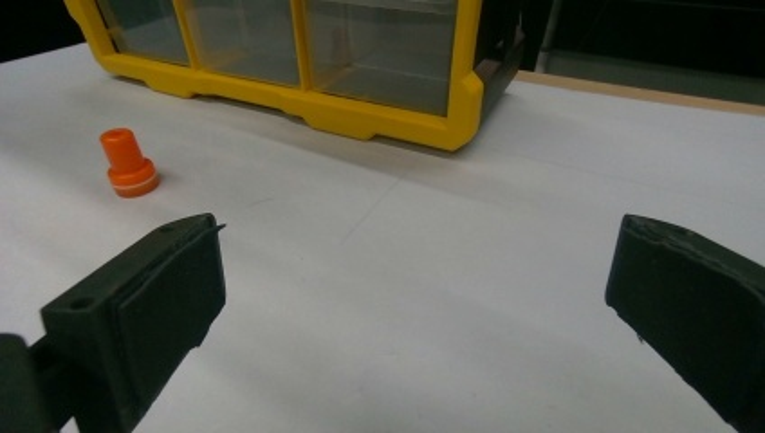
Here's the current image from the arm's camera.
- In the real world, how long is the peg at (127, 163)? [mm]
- 40 millimeters.
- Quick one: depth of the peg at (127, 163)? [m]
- Close to 0.232 meters.
